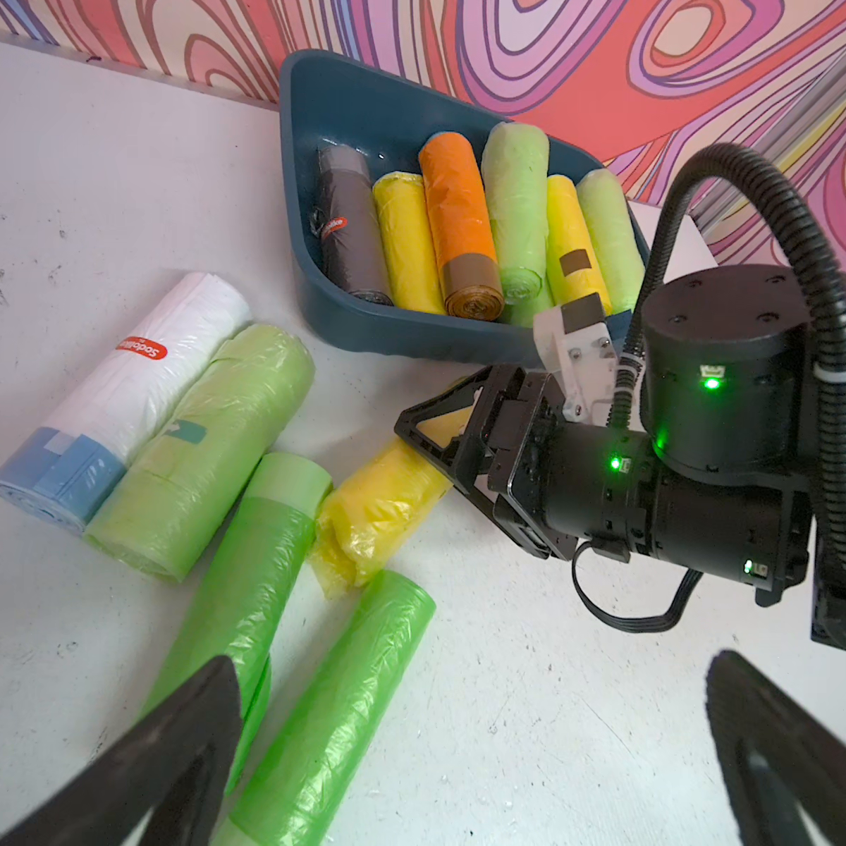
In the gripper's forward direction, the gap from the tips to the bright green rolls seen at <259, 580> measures 10.8 cm.
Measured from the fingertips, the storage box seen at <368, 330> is 25.1 cm away.
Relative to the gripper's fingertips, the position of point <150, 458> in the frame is higher.
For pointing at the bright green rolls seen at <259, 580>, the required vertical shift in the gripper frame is down.
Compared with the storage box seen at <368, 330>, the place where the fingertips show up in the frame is lower.
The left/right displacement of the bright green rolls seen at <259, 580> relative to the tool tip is 10.1 cm left.
